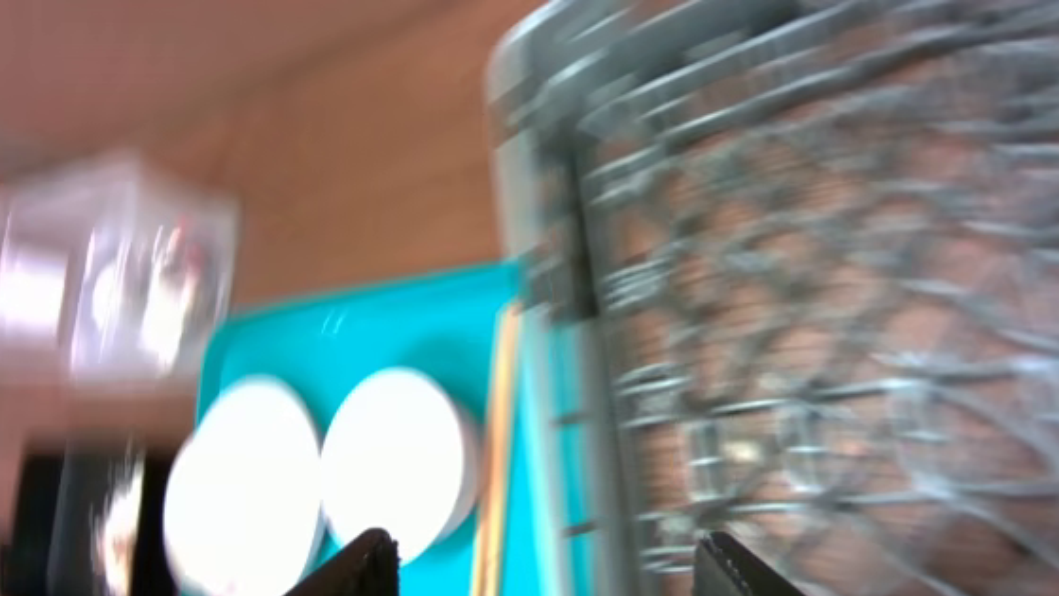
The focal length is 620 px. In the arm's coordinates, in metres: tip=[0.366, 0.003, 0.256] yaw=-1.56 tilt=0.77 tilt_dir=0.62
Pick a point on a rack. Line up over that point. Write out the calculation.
Rack: pixel (833, 284)
Spot straight below the gripper: (787, 485)
Error right in the image: about 0.029 m
Error up in the image: about 0.103 m
Image right, in the arm's axes = (cos(yaw), sin(yaw)) = (cos(-1.56), sin(-1.56)) = (0.011, -1.000)
Image up, in the arm's axes = (-sin(yaw), cos(yaw)) = (1.000, 0.011)
Move = error right * image right + error up * image up = 0.029 * (0.011, -1.000) + 0.103 * (1.000, 0.011) = (0.103, -0.028) m
Goal = tip + move = (0.366, 0.003) + (0.103, -0.028) = (0.469, -0.025) m
Distance to move = sqrt(0.103^2 + (-0.028)^2) = 0.107 m
Lined up before moving (within 0.02 m)? 0.107 >= 0.02, so no
